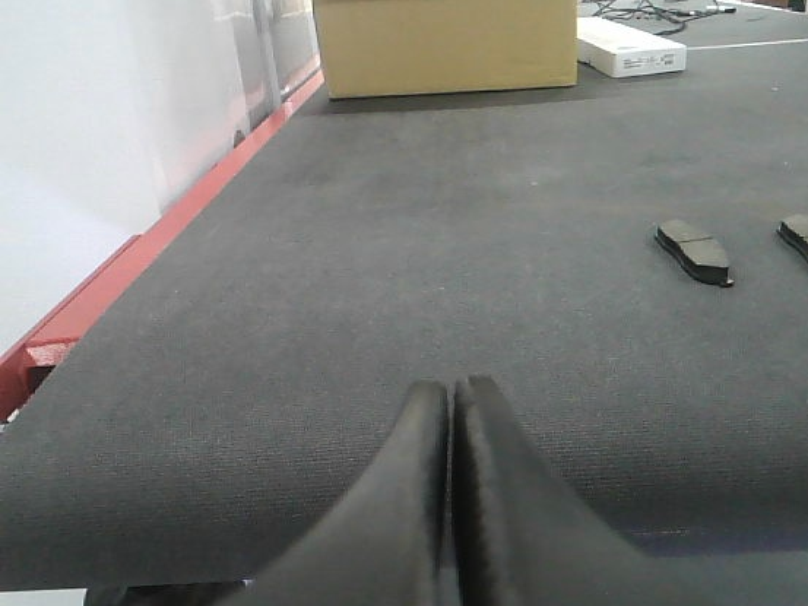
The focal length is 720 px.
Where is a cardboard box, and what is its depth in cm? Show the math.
Pixel: (472, 16)
Edges: (317, 26), (576, 11)
Size in pixels = √((576 − 317)² + (26 − 11)²) = 259 px
Real size ≈ 44.8 cm
Depth = focal length × real size / size in pixels = 720 × 44.8 / 259 = 124.5 cm
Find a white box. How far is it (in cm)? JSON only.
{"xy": [615, 48], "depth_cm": 137.8}
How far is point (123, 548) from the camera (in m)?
0.39
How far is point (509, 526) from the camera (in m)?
0.08
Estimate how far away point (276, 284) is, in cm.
60.8
